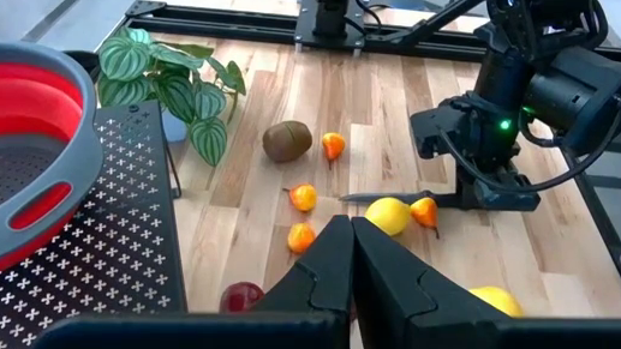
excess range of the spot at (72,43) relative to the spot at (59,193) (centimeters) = 196.2
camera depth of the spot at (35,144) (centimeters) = 32.7
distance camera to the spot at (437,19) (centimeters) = 66.8
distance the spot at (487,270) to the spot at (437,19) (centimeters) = 44.4
